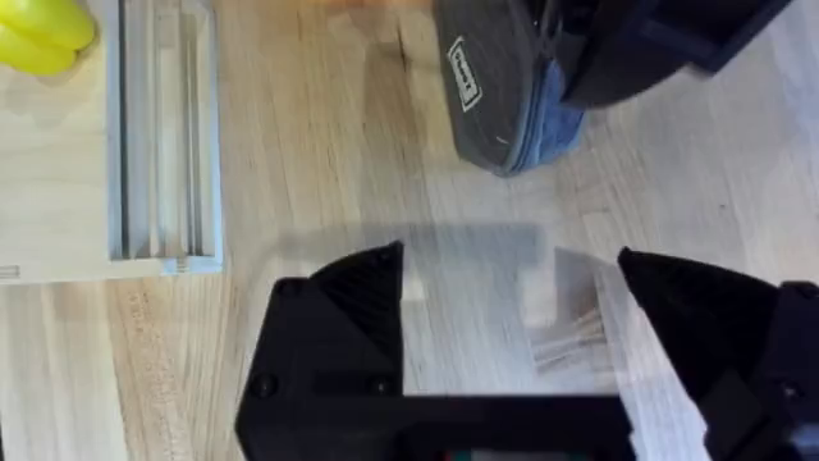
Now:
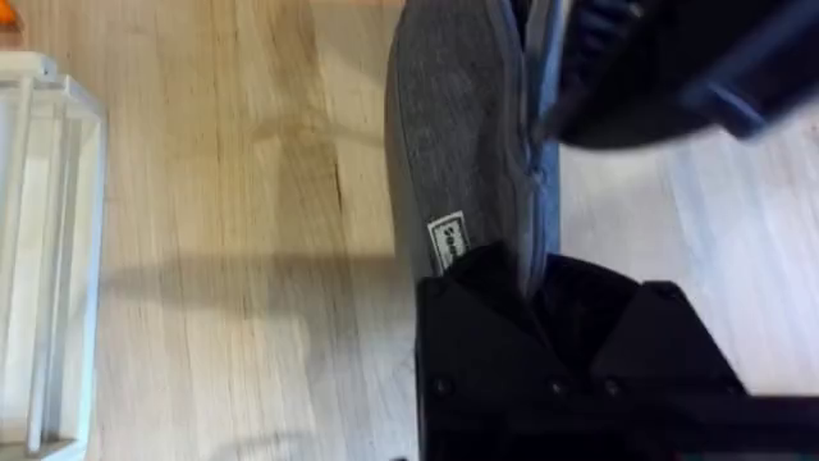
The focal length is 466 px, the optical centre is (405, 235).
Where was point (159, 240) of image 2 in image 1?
[260, 107]
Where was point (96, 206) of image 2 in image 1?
[212, 83]
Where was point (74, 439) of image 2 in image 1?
[213, 256]
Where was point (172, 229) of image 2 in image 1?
[268, 98]
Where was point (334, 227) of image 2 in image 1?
[399, 85]
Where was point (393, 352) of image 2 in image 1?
[456, 192]
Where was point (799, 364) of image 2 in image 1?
out of view
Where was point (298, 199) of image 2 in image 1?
[367, 63]
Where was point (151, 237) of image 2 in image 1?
[254, 105]
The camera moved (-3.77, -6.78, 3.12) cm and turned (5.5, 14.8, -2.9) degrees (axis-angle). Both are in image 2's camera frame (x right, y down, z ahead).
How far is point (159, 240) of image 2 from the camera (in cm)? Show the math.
In image 1: (260, 107)
Lens distortion: small
Without the rotation = (260, 107) rotated by (-5.5, -14.8, 2.9) degrees = (125, 131)
Disparity in y = 131 - 240 = -109 px
Pixels from centre = 131 - 235 = -104 px
Depth = (focal length · move down - pixels from centre · move ahead) / disparity = (466 · (-6.78) - (-104) · 3.12) / (-109) = (-3159.48 - (-324.48)) / (-109) = -2835 / (-109) = 26.0 cm
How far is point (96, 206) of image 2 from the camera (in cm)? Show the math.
In image 1: (212, 83)
Lens distortion: small
Without the rotation = (212, 83) rotated by (-5.5, -14.8, 2.9) degrees = (68, 98)
Disparity in y = 98 - 206 = -108 px
Pixels from centre = 98 - 235 = -137 px
Depth = (focal length · move down - pixels from centre · move ahead) / disparity = (466 · (-6.78) - (-137) · 3.12) / (-108) = (-3159.48 - (-427.44)) / (-108) = -2732.04 / (-108) = 25.3 cm
